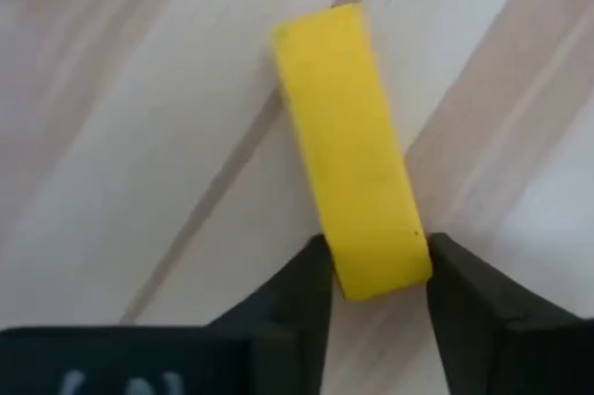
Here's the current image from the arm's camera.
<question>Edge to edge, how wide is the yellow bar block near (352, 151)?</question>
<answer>0.9 inches</answer>
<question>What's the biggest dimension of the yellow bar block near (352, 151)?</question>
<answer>2.8 inches</answer>
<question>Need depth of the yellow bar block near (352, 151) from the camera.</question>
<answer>3.6 inches</answer>
